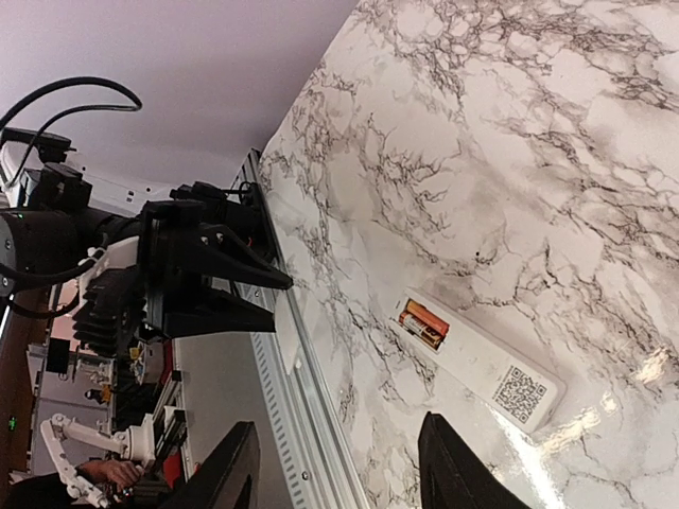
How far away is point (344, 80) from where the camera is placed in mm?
490

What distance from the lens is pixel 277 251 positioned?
52.4cm

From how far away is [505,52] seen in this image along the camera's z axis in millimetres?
268

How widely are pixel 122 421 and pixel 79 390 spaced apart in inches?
26.88

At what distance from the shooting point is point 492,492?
0.056 metres

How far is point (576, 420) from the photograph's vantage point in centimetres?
16.8

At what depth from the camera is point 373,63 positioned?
1.434 feet

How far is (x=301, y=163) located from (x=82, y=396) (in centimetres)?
366.1

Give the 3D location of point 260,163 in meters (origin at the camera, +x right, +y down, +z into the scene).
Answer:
(-0.134, -0.167, 0.671)

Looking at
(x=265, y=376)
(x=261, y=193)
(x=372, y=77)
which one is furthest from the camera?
(x=261, y=193)

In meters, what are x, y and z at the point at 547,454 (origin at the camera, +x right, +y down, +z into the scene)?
(0.134, 0.125, 0.174)

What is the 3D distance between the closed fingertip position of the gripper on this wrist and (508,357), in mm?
150

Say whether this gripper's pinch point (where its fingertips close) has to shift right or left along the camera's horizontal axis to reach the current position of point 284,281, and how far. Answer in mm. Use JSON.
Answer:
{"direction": "left", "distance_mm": 32}

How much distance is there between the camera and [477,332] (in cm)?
22.3

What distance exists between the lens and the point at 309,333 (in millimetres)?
413

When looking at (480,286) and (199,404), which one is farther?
(199,404)

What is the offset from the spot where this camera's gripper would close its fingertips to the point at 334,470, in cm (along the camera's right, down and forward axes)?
(0.1, 16.7, 22.7)

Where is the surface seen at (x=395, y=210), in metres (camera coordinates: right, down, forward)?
(0.061, -0.040, 0.345)

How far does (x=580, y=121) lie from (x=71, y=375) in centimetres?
375.0

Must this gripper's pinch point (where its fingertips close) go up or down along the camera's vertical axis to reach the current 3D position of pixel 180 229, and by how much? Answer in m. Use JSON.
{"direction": "up", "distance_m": 0.066}

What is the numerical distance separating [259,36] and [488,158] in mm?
509

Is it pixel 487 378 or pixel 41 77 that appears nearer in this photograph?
pixel 487 378

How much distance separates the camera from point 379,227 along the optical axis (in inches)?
14.06

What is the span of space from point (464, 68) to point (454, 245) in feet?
0.578

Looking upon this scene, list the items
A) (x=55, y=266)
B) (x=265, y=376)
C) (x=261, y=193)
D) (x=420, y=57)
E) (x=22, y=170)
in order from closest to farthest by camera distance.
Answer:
(x=55, y=266) → (x=22, y=170) → (x=420, y=57) → (x=265, y=376) → (x=261, y=193)

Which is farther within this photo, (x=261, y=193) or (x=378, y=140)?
(x=261, y=193)

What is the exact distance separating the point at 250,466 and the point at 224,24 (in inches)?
26.28
